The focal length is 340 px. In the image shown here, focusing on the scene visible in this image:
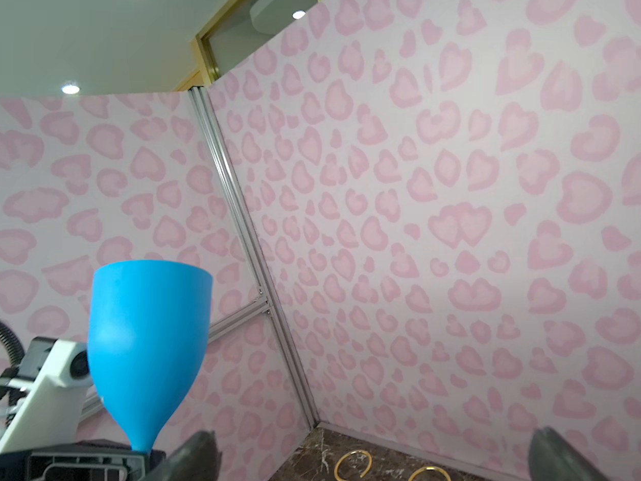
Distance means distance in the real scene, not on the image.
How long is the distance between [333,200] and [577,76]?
0.492 m

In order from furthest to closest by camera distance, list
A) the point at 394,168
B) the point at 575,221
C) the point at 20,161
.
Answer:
the point at 20,161, the point at 394,168, the point at 575,221

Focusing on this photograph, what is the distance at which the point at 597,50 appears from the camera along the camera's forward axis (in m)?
0.401

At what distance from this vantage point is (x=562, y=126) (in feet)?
1.470

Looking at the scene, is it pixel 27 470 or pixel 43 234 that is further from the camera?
pixel 43 234

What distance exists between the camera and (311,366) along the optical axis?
3.330 ft

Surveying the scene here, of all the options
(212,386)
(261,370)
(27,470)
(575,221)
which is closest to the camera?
(27,470)

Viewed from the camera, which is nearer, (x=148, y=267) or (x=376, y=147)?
(x=148, y=267)

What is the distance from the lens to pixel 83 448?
0.258 meters

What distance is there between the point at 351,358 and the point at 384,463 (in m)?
0.241

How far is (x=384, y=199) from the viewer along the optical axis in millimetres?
690

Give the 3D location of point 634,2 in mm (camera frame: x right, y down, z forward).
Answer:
(375, -266, 366)

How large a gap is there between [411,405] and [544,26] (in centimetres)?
74.0

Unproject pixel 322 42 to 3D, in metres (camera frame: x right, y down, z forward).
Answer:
(0.010, -0.359, 0.685)

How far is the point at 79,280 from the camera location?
0.765 meters

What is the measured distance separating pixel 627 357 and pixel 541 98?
39.0 cm

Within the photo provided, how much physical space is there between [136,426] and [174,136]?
79.3cm

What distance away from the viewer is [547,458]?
0.076 metres

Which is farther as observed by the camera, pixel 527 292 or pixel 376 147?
pixel 376 147

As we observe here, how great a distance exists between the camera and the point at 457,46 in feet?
1.701

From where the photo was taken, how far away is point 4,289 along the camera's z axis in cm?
69.5

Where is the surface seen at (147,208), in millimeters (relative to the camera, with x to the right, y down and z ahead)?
(-389, -66, 861)

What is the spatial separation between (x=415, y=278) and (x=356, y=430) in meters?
0.503
